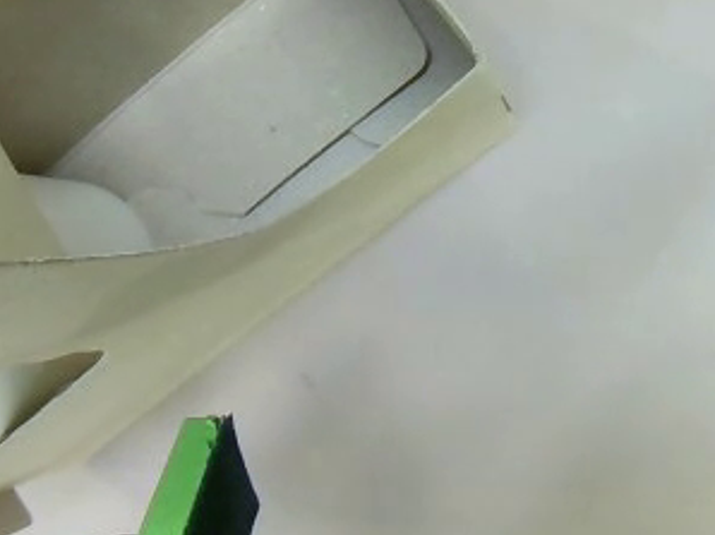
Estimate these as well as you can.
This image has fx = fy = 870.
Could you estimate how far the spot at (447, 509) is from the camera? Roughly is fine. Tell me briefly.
About 25 centimeters from the camera.
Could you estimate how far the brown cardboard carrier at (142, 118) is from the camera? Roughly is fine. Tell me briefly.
About 27 centimeters from the camera.
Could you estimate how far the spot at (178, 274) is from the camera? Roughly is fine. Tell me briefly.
About 17 centimeters from the camera.
